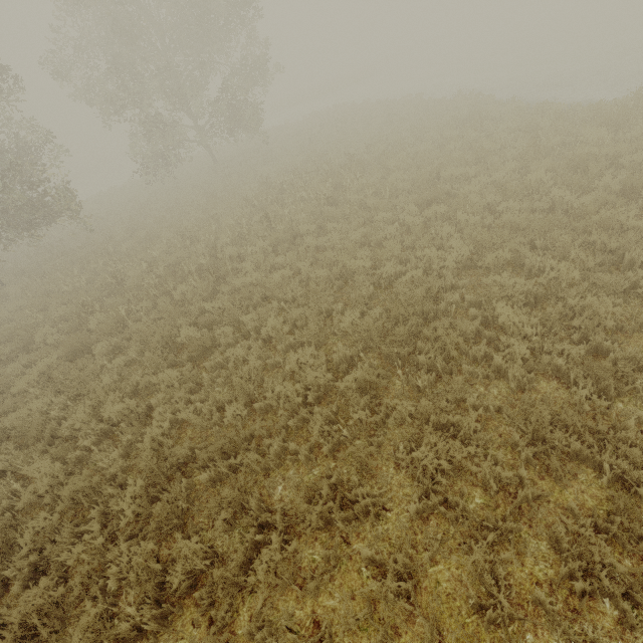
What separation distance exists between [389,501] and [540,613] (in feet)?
5.32

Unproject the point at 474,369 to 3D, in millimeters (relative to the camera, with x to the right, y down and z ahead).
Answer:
(2306, 718, 4840)

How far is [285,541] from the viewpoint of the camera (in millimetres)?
3922

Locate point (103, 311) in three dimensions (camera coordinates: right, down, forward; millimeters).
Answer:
(-6649, -292, 9828)

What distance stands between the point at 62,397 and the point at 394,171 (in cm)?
1159

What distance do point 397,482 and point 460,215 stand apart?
20.6 feet

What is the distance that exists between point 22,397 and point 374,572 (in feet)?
31.0

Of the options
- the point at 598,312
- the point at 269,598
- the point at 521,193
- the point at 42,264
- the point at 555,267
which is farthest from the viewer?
the point at 42,264

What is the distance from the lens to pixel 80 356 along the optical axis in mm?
8594

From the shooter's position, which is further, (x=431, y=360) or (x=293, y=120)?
(x=293, y=120)

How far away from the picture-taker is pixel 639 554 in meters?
3.01

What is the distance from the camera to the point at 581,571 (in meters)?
2.80

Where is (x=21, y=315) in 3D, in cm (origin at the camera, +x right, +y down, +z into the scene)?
(-1064, -20, 1141)

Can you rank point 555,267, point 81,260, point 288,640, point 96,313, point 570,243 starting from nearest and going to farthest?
point 288,640, point 555,267, point 570,243, point 96,313, point 81,260

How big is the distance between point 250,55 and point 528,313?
23.1m

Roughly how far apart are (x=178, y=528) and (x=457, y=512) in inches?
146

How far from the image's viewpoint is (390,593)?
3.15 meters

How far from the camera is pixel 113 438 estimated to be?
6.19 metres

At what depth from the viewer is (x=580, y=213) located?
20.9 ft

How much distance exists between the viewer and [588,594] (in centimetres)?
293

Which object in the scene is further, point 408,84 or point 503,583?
point 408,84
